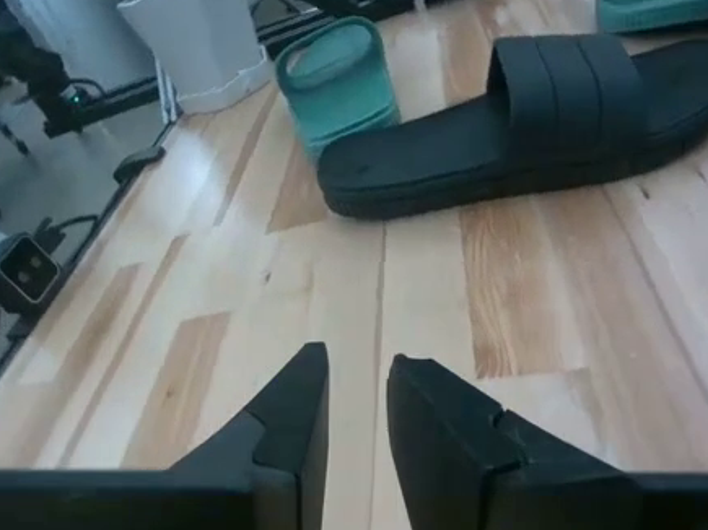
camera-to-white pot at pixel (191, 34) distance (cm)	55.4
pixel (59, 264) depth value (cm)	41.9
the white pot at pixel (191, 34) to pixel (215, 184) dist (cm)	20.5
